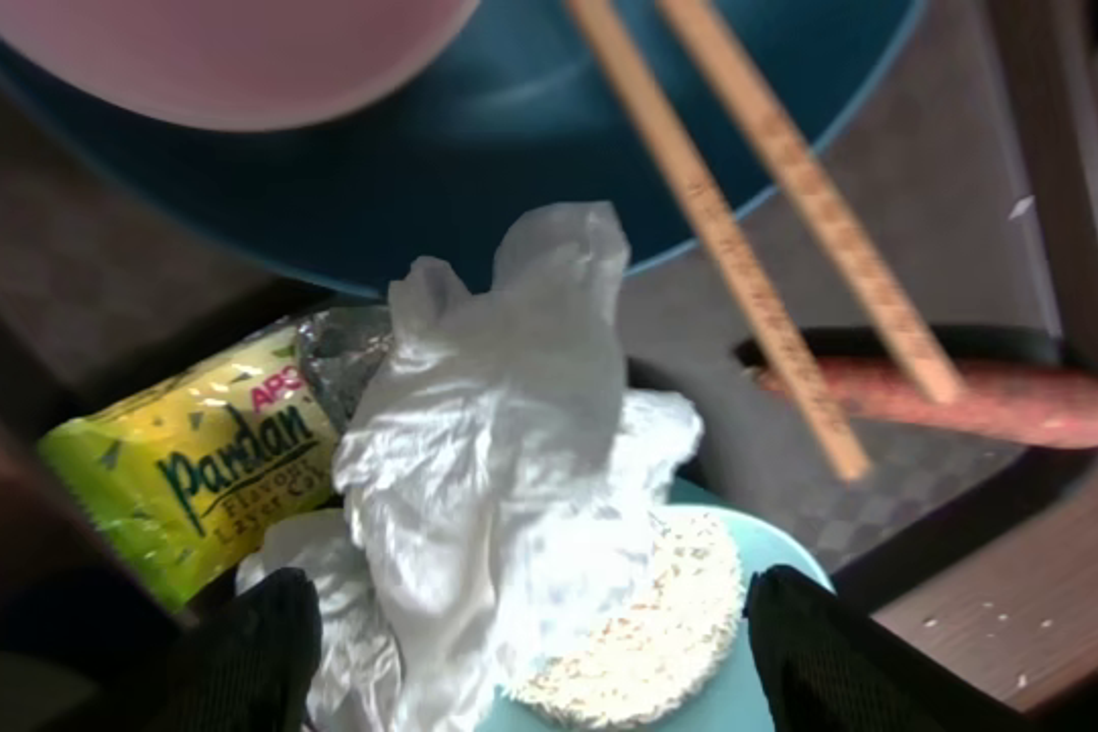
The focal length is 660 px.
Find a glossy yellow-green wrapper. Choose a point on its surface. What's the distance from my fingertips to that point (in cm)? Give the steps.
Where the fingertips would meet: pixel (522, 601), depth ≈ 9.5 cm
Glossy yellow-green wrapper: pixel (196, 460), depth ≈ 18.0 cm
Ahead = object depth - fingertip depth = 18.0 - 9.5 = 8.5 cm
Right of the fingertips ≈ -9.1 cm
Down from the fingertips ≈ -0.8 cm
Straight-line distance = √(ahead² + right² + down²) = √(8.5² + (-9.1)² + (-0.8)²) = 12.5 cm
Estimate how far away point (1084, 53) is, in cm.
19.1
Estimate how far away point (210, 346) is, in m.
0.179
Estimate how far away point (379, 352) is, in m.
0.186
